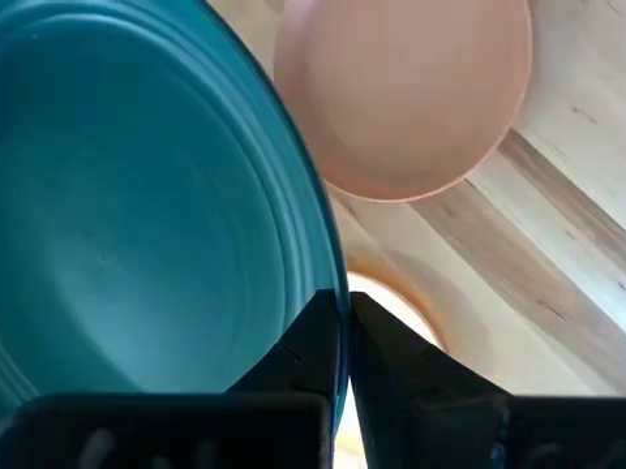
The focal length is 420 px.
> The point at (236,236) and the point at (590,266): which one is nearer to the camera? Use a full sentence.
In the depth comparison of the point at (236,236) and the point at (590,266), the closer one is the point at (236,236).
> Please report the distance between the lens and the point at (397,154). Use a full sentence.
In this image, the depth of the point at (397,154) is roughly 32.1 cm.
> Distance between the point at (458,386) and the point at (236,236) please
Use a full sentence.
The estimated distance from the point at (236,236) to the point at (458,386) is 8.6 cm.
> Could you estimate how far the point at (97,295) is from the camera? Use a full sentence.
Relative to the camera, the point at (97,295) sits at a depth of 16.1 cm.
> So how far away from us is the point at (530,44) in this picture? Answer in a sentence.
The camera's distance to the point at (530,44) comes out to 24.9 cm.
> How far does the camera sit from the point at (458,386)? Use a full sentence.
The point at (458,386) has a depth from the camera of 6.1 cm.
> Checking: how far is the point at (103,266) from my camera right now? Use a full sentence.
Seen from the camera, the point at (103,266) lies at a depth of 15.7 cm.
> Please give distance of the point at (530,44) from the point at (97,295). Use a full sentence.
The 3D distance between the point at (530,44) and the point at (97,295) comes to 26.6 cm.
